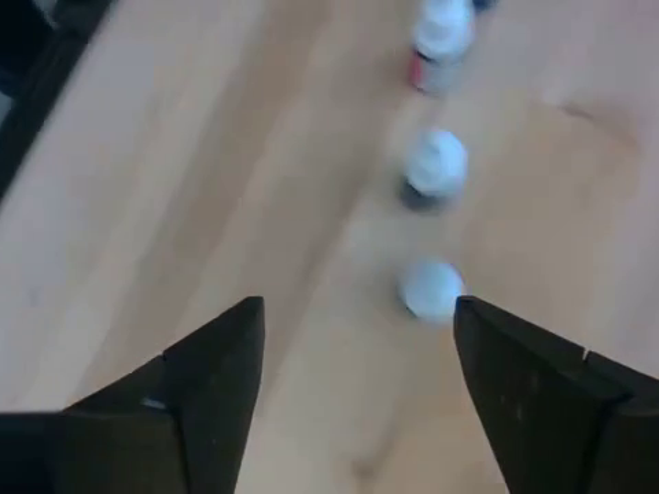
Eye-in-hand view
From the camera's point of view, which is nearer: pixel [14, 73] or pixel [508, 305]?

pixel [508, 305]

